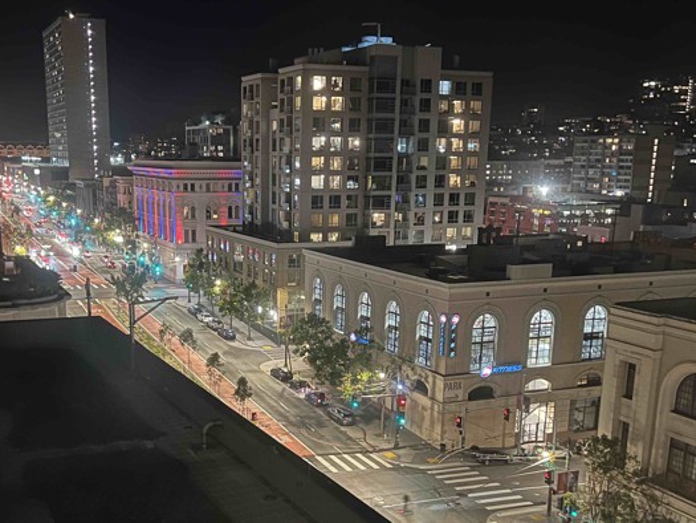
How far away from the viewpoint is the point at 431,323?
5152cm

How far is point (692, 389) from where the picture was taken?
3713cm

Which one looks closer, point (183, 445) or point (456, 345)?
point (183, 445)

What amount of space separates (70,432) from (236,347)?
58.2 m

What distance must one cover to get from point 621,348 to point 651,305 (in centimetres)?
402

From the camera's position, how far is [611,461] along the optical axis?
36.2 m

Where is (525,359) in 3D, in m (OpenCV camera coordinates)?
(13.88, 7.71, 53.55)

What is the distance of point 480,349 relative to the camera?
5199 cm

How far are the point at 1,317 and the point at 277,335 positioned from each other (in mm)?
45311

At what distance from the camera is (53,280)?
45.5m

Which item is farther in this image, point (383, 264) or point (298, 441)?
point (383, 264)

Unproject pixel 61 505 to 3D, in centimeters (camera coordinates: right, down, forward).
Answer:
(-616, 525, 1346)

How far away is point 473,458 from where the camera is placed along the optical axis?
1972 inches

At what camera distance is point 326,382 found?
5574cm

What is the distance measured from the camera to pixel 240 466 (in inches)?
626

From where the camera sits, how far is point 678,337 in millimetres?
37337

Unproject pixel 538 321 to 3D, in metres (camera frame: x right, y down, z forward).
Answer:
(14.88, 4.76, 53.54)

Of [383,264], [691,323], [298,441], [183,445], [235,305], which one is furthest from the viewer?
[235,305]

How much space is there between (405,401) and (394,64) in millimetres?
45644

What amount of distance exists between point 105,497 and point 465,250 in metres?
51.3

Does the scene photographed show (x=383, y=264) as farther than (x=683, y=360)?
Yes

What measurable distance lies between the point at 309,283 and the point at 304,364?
28.5 ft

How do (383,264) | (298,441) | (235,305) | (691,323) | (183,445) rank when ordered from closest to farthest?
(183,445) → (691,323) → (298,441) → (383,264) → (235,305)
